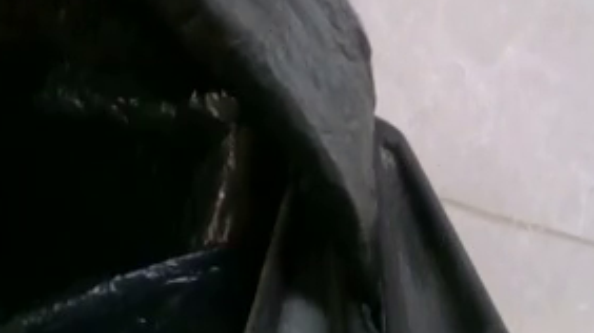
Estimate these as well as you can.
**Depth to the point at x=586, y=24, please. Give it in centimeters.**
about 31.5 cm

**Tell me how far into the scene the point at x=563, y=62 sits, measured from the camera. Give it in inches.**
about 12.5 in

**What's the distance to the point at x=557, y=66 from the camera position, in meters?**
about 0.318 m

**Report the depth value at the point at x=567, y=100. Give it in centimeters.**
about 31.7 cm

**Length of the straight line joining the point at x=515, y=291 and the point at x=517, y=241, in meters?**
about 0.024 m

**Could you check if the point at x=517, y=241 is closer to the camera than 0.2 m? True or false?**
false

